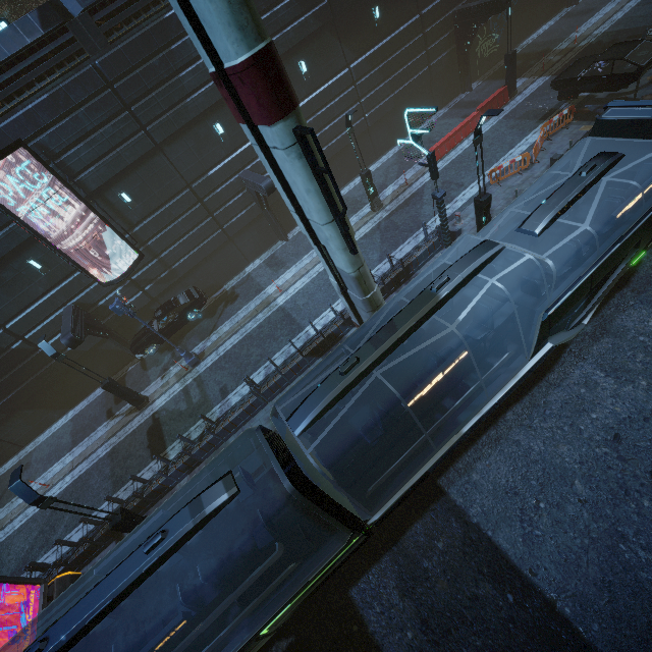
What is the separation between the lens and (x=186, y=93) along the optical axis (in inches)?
634

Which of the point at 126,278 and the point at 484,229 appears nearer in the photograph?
the point at 484,229

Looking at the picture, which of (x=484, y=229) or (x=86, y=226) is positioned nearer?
(x=484, y=229)

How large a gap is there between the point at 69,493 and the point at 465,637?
17817mm

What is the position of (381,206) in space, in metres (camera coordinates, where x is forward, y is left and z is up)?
(19.66, -3.35, 7.22)

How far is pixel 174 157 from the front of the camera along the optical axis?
17250mm

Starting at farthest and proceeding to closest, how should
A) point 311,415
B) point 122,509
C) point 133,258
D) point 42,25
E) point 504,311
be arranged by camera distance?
point 133,258 → point 42,25 → point 122,509 → point 504,311 → point 311,415

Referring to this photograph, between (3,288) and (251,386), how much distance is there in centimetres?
1349

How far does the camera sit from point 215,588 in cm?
726

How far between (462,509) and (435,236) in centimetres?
1115

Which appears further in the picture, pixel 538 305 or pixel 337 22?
pixel 337 22

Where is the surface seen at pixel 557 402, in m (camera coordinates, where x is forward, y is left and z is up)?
(10.62, -7.55, -2.50)

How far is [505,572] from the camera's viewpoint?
8.73 m

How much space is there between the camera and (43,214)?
15.4m

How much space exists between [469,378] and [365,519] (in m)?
4.65

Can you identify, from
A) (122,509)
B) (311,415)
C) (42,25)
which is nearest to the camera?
(311,415)

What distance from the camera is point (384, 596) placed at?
31.1 ft

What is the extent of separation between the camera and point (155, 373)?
1912cm

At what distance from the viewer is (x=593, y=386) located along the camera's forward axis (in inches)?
412

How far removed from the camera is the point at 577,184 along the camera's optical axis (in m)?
8.28

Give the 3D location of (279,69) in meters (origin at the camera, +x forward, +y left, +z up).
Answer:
(6.16, 0.88, 4.84)

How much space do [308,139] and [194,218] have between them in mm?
14124

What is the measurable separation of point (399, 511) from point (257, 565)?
15.2 feet
